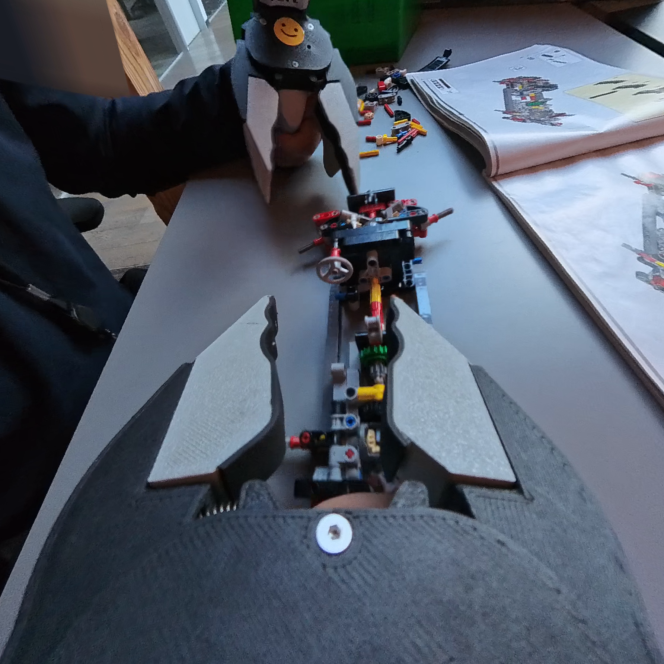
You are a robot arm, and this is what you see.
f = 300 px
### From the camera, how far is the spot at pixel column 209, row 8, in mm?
4194 mm, roughly.

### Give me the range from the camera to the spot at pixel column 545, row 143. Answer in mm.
It's about 263 mm away.

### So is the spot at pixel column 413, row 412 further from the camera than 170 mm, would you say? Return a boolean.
false

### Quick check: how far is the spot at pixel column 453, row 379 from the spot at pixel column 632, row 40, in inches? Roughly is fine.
It comes to 23 in.

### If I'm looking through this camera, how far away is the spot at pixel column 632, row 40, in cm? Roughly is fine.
Its depth is about 38 cm.

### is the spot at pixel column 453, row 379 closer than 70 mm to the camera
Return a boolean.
false

